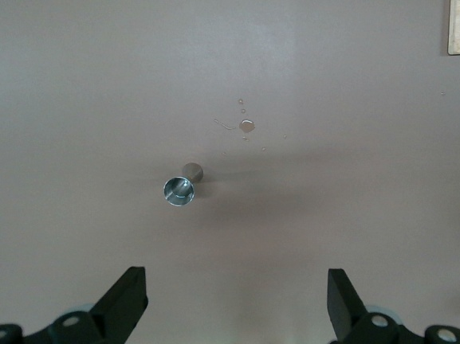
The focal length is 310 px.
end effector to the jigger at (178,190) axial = 33.6 cm
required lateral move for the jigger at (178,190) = left
